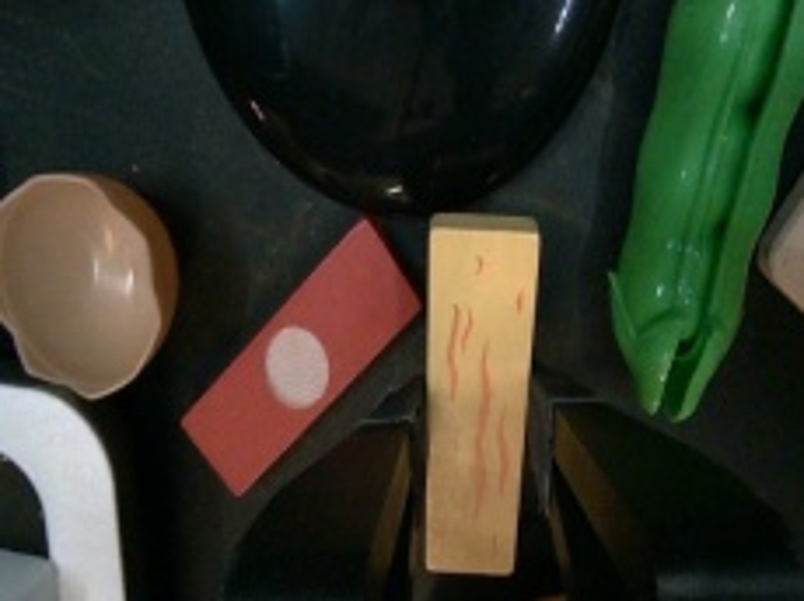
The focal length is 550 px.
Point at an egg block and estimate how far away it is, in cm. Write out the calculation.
Location: (477, 393)
Edge pixels: (426, 394), (524, 395)
Size in the image = sqrt((524 - 426)^2 + (395 - 394)^2) = 98 px
Physical size: about 2.3 cm
Depth = focal length * physical size / size in the image = 550 * 2.3 / 98 = 12.9 cm
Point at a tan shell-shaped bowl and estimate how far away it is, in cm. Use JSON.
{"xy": [82, 281], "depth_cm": 14.8}
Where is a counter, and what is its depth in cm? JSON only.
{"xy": [582, 263], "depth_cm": 15.9}
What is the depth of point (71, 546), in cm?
14.6
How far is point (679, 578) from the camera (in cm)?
7.1
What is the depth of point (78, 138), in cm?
15.1
